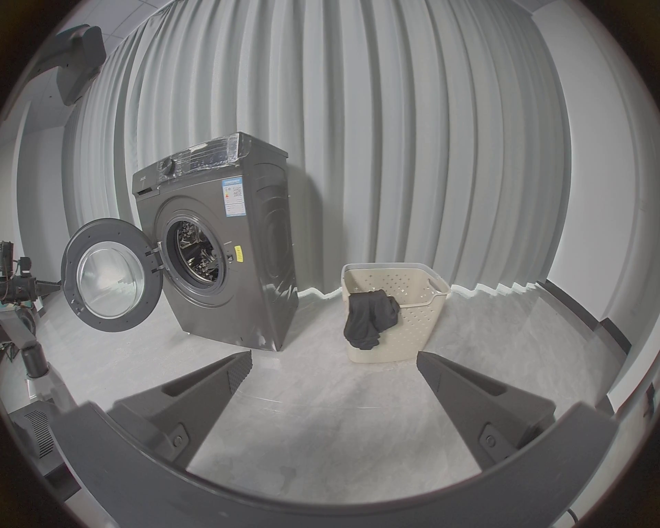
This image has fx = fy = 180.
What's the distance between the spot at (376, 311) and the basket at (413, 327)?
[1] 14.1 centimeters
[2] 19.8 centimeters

[2] 19.8 centimeters

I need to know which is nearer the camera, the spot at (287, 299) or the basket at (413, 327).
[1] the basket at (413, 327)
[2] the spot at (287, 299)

[1] the basket at (413, 327)

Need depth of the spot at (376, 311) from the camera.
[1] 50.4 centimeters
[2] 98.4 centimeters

[1] 50.4 centimeters

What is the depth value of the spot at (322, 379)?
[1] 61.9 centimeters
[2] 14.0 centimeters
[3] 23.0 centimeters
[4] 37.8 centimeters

[1] 61.9 centimeters

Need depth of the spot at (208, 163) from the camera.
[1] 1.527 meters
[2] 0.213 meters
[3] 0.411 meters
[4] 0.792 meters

[3] 0.411 meters

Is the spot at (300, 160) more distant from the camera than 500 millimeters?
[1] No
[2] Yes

[2] Yes

